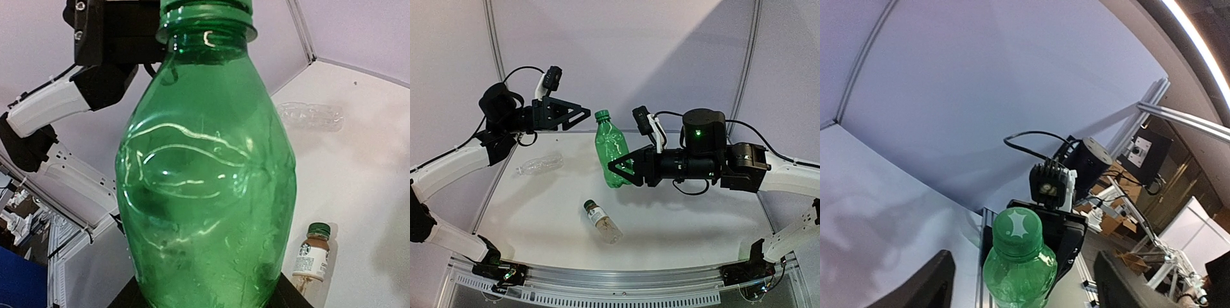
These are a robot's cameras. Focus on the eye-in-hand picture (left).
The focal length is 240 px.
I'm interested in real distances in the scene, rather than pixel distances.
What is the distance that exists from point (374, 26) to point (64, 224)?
1.30 metres

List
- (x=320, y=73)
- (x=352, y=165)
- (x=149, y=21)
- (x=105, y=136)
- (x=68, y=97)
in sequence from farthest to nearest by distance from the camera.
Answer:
(x=320, y=73) > (x=105, y=136) > (x=352, y=165) > (x=68, y=97) > (x=149, y=21)

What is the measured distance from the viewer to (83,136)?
0.61 meters

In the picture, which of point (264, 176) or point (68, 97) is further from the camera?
point (68, 97)

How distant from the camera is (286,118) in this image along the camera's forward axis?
0.62m

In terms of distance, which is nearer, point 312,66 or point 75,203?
point 75,203

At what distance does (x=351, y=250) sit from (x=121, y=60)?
1.392 ft

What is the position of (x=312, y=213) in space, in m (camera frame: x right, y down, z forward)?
(0.207, 0.114, 0.413)

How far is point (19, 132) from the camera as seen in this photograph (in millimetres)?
314

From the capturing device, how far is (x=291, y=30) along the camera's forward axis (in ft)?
2.37

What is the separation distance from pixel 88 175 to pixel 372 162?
58.1cm

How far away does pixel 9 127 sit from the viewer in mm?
304

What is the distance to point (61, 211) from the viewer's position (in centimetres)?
65.3

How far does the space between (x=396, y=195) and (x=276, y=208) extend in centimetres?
44.0

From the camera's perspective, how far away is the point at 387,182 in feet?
1.18

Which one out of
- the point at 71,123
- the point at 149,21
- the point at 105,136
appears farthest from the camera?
the point at 105,136

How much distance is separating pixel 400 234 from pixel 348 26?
22.99 inches

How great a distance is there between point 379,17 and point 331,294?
649 mm

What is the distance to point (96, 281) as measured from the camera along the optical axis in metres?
0.56

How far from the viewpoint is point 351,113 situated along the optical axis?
512 mm

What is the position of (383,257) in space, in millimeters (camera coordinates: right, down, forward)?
(293, 170, 285)

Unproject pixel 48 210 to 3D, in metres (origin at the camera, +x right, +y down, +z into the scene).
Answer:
(-0.802, 0.288, 1.002)

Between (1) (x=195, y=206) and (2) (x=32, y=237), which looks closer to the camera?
(1) (x=195, y=206)
